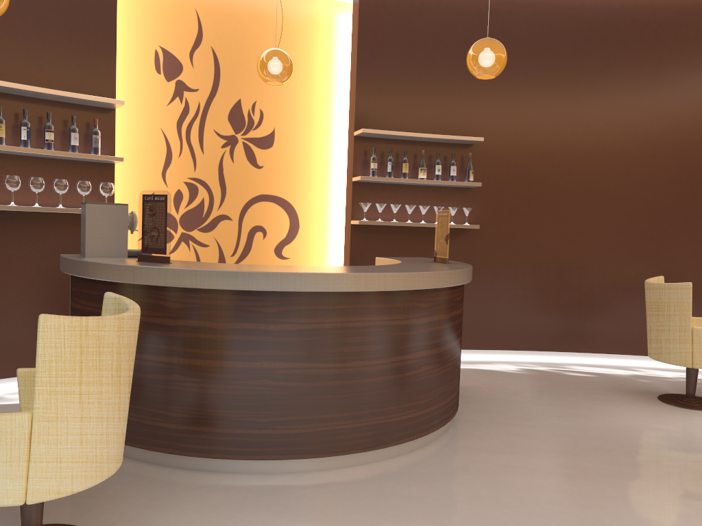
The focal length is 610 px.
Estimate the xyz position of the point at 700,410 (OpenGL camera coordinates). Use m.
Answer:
(2.75, -1.16, -4.78)

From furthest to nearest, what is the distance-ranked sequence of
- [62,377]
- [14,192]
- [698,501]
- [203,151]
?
[203,151], [14,192], [698,501], [62,377]

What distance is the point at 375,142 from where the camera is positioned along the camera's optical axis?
19.8 ft

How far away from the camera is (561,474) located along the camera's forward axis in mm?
3415

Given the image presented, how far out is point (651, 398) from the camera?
5.08m

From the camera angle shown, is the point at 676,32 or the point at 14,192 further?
the point at 676,32

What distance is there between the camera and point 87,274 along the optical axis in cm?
344

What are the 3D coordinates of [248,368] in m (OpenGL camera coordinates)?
(-0.54, -0.56, -3.20)

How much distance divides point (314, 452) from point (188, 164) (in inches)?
145

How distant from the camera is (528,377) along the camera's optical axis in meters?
5.70

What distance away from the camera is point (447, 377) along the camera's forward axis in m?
3.91

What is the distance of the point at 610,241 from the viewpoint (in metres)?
6.37

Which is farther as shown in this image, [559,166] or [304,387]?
[559,166]

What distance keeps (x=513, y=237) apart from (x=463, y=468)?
3.42 meters

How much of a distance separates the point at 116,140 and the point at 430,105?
3.07 meters

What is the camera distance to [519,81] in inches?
247

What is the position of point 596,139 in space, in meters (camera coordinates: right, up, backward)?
(2.55, 1.29, -6.32)

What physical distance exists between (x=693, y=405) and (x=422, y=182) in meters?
3.01

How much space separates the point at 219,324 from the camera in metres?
3.19

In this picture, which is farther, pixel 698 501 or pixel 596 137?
pixel 596 137

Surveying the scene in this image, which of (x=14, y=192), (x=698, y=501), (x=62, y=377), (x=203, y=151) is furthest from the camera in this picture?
(x=203, y=151)

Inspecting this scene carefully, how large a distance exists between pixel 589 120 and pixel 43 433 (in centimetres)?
589

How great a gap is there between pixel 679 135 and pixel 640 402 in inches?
116
